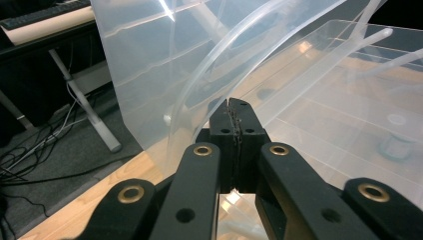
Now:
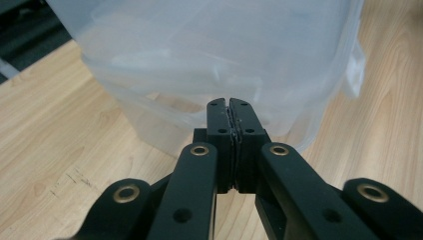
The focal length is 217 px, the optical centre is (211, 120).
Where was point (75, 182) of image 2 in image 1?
out of view
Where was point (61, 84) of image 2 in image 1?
hidden
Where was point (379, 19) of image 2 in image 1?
out of view
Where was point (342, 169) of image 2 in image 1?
out of view
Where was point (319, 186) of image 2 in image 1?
on the gripper
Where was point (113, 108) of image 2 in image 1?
hidden
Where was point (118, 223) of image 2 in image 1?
on the gripper
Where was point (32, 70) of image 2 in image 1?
[126, 168]
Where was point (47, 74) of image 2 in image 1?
[137, 175]
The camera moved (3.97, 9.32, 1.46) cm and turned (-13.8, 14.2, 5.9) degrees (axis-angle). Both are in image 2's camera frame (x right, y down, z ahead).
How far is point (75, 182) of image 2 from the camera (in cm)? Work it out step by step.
In image 1: out of view, so can't triangulate
Depth ≈ 23.0 cm
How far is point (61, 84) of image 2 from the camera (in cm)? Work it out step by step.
In image 1: hidden, so can't triangulate
Depth ≈ 31.1 cm
